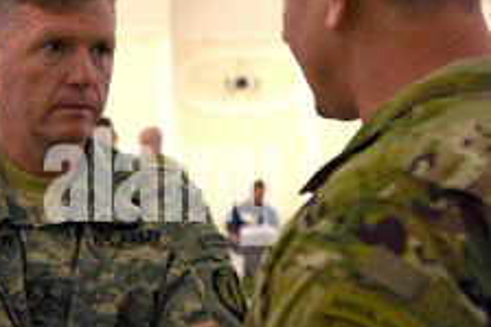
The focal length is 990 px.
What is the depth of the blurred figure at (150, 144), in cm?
811.7
